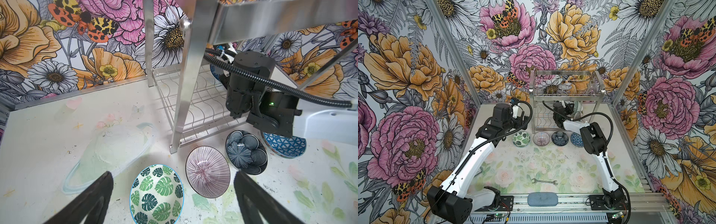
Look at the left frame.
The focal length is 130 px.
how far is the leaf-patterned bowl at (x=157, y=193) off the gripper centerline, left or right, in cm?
left 4.2
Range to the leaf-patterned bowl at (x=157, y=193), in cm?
32.5
